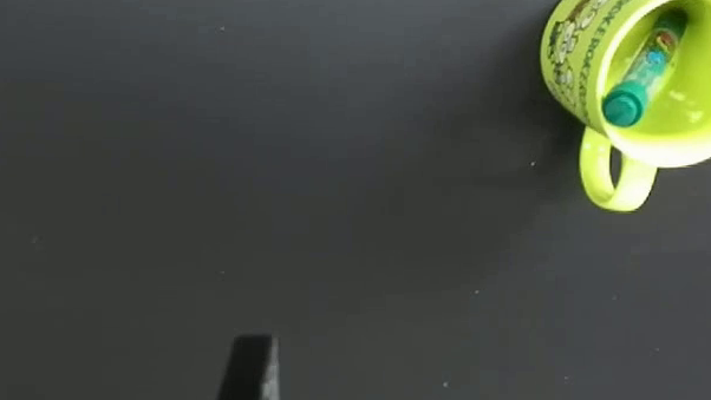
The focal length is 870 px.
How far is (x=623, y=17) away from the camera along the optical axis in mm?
409

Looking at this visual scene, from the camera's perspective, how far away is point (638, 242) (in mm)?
552

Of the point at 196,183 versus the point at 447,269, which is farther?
the point at 447,269

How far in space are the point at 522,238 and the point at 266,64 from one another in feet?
0.63

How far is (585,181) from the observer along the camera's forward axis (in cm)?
49.4

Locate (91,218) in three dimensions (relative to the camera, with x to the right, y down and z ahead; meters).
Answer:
(-0.154, 0.011, 0.506)

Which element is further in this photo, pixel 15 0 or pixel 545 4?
pixel 545 4

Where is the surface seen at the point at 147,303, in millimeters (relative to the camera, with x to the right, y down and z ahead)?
(-128, 64, 528)

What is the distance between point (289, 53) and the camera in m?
0.49

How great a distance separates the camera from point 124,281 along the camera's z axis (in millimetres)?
521

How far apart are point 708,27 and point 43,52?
35.0 cm

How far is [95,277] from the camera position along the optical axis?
0.52 meters

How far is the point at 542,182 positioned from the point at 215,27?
0.21 metres

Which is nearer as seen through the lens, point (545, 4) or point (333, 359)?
point (545, 4)

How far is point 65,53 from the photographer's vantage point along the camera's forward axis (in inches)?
18.72

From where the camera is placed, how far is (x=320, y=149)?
507mm

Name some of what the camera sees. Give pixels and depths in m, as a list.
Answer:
- mug (582, 48): 0.435 m
- marker (654, 63): 0.429 m

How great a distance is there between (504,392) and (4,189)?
0.34 metres
